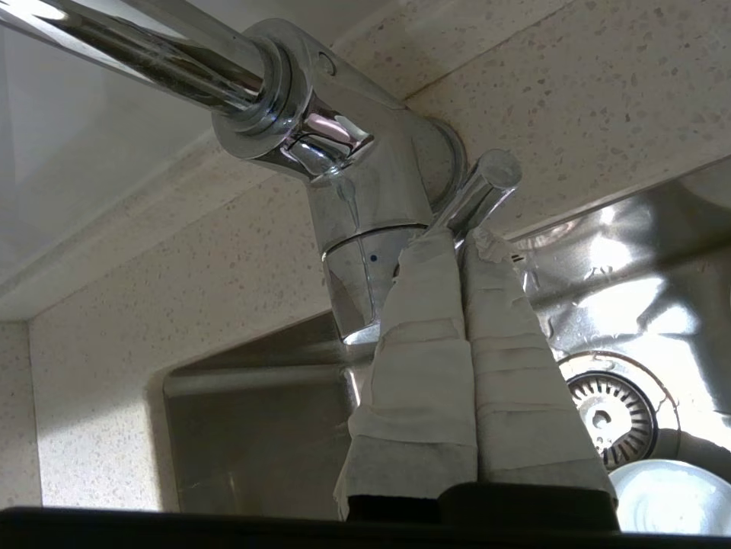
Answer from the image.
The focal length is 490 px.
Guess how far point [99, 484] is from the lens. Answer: 38.3 cm.
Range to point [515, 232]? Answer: 23.4 cm.
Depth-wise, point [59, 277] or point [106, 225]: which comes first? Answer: Point [106, 225].
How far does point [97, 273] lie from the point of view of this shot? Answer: 40.1 cm.
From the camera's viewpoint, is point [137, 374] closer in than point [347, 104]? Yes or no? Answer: No.
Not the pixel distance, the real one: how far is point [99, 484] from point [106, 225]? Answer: 19.6 cm.
